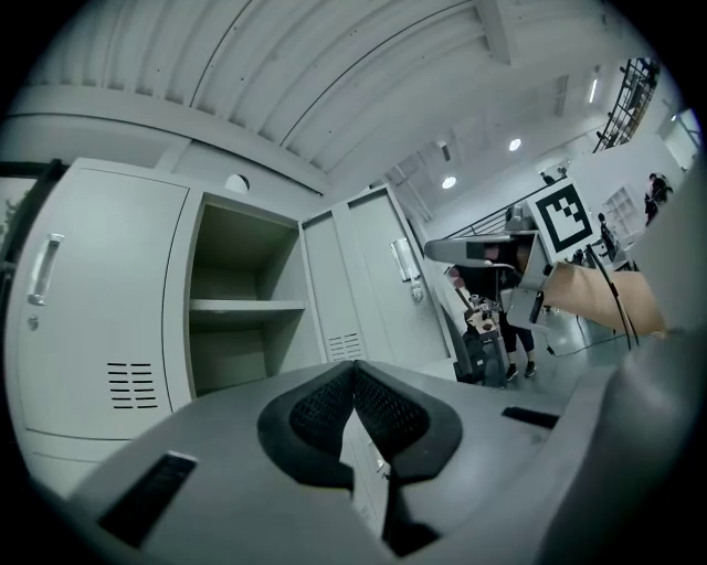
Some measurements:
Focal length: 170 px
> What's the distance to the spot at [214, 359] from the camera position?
456 mm.
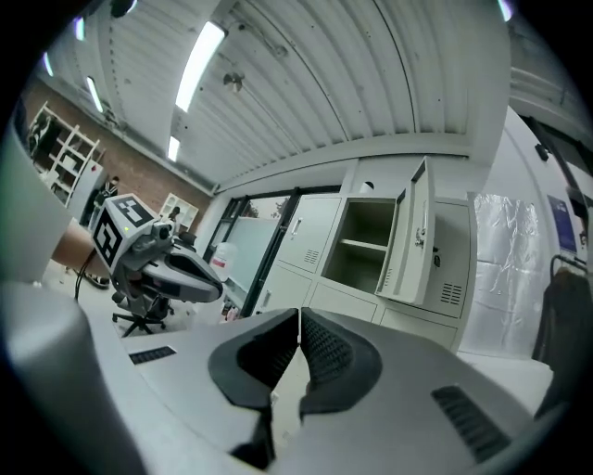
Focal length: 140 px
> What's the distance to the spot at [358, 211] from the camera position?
775 mm.
